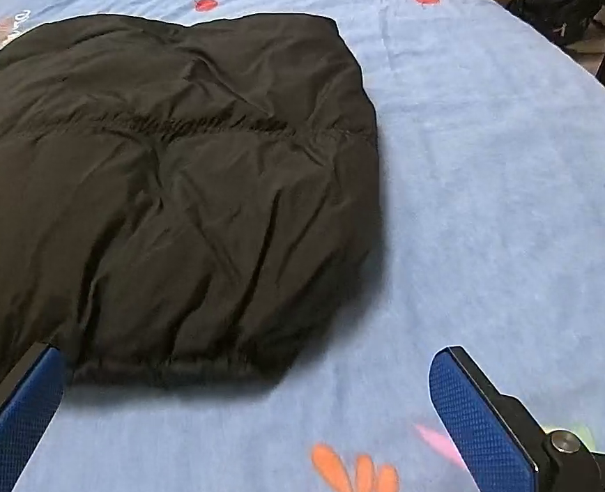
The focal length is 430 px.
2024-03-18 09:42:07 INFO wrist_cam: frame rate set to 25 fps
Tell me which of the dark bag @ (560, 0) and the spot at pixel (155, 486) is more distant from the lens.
Comparing the spot at pixel (155, 486) and the dark bag @ (560, 0), the more distant object is the dark bag @ (560, 0).
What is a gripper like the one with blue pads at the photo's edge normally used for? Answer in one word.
Grasping
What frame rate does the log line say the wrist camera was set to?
The log says the frame rate was set to 25 fps.
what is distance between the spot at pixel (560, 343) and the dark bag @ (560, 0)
Going straight from the spot at pixel (560, 343) to the dark bag @ (560, 0) covers 133 cm.
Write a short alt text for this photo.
A dark, puffy fabric item lies on a light blue patterned cloth in front of a gripper with blue pads.
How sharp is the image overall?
Slightly soft and grainy
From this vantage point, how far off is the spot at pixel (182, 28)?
From the lens, the spot at pixel (182, 28) is about 35 cm away.
